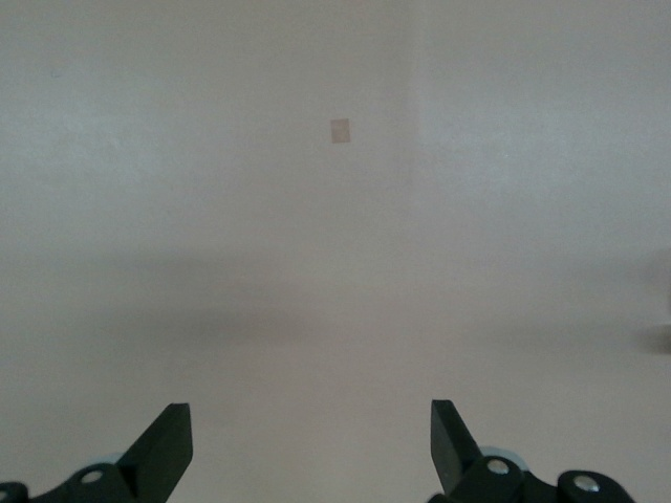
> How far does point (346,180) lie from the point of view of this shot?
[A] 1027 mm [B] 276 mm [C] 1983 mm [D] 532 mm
D
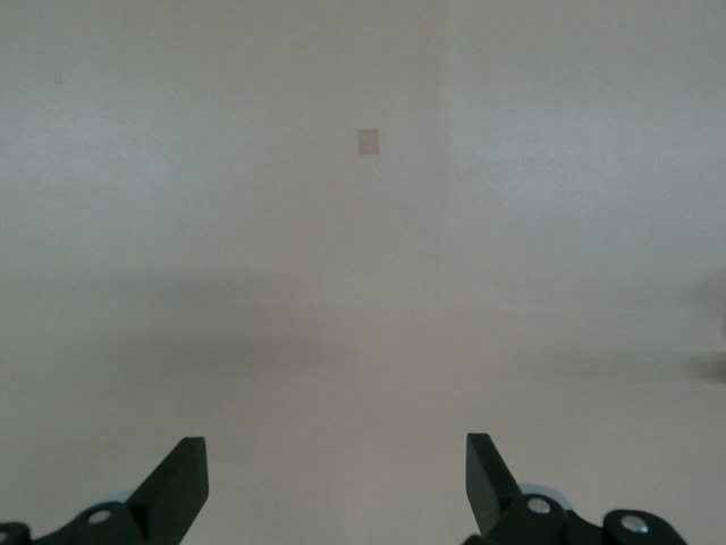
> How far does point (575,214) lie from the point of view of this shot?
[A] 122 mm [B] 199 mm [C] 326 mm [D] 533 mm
D
